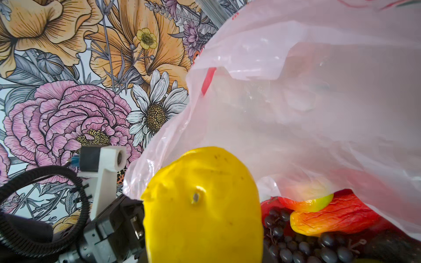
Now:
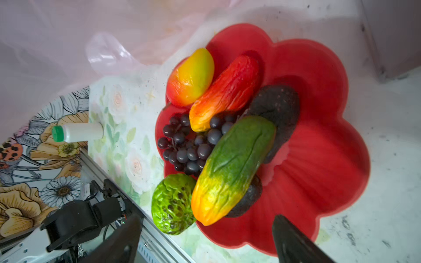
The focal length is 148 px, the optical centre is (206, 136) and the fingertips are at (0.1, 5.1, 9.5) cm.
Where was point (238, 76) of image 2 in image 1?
[360, 212]
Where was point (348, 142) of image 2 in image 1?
out of view
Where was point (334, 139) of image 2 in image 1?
out of view
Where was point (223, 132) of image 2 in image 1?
[340, 256]
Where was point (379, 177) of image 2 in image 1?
out of view
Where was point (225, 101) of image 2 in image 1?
[341, 225]
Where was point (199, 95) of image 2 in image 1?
[315, 211]
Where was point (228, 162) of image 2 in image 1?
out of view
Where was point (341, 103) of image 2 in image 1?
out of view
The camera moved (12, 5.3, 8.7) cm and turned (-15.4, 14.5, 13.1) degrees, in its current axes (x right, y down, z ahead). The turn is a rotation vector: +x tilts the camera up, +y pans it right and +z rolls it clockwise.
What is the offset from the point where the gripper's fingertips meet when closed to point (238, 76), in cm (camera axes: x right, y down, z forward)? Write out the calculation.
In image 1: (360, 212)
Lens distortion: small
With the camera's turn undone = (360, 212) rotated by (15.4, -14.5, -13.1) degrees = (297, 134)
Parallax in x = 297 - 238 = 59 px
Pixels from centre = 297 - 206 = 91 px
Depth = (focal length * move right - pixels from centre * move ahead) / parallax = (148 * 12 - 91 * 8.7) / 59 = (1776 - 791.7) / 59 = 984.3 / 59 = 16.7 cm
Right of the camera ≈ 3.6 cm
Down from the camera ≈ -6.3 cm
Offset = (right, down, depth) - fingertips = (3.6, -6.3, 16.7) - (0.1, 5.1, 9.5) = (3.5, -11.4, 7.2) cm
If I closed now, would that point be between the fingertips? no
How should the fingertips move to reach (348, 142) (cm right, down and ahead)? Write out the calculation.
In image 1: out of view, so can't triangulate
Estimated depth ≈ 12.6 cm
Right of the camera = (x - centre x) * depth / focal length = (348 - 206) * 12.6 / 148 = 12.1 cm
Down from the camera = (y - centre y) * depth / focal length = (142 - 136) * 12.6 / 148 = 0.5 cm
Offset = (right, down, depth) - fingertips = (12.1, 0.5, 12.6) - (0.1, 5.1, 9.5) = (12.0, -4.6, 3.1) cm
If I closed now, would that point be between the fingertips? no
